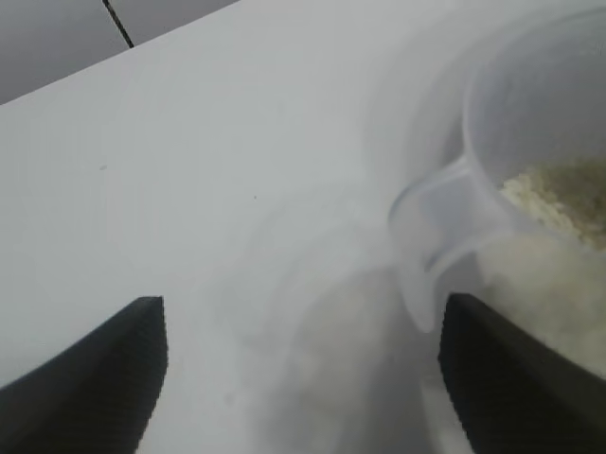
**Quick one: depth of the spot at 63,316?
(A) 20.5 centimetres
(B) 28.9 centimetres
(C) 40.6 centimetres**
A

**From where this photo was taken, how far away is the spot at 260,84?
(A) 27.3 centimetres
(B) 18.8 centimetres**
A

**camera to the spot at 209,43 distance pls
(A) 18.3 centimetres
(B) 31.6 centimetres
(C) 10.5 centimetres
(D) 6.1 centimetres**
B

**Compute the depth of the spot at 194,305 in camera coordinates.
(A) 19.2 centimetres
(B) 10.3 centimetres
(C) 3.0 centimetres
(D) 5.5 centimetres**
A

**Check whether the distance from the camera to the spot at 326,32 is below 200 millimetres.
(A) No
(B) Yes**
A

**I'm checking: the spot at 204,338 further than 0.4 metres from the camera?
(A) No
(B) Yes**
A

